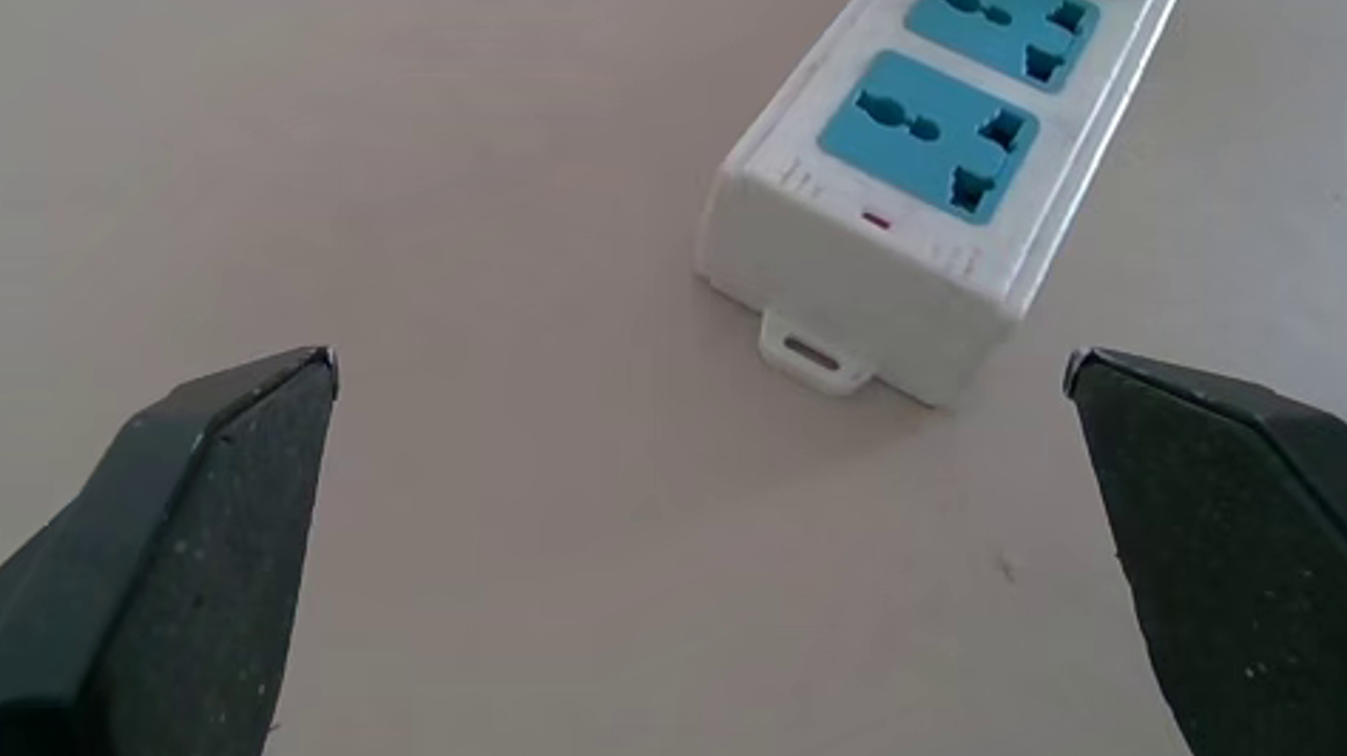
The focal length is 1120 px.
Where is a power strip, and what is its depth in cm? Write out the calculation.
Pixel: (893, 206)
Edges: (831, 28), (1099, 158)
Apparent span = √((1099 − 831)² + (158 − 28)²) = 298 px
Physical span ≈ 5.8 cm
Distance from the camera = focal length × physical span / apparent span = 1120 × 5.8 / 298 = 21.8 cm
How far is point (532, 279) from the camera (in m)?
0.23
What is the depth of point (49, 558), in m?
0.07
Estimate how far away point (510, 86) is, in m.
0.26
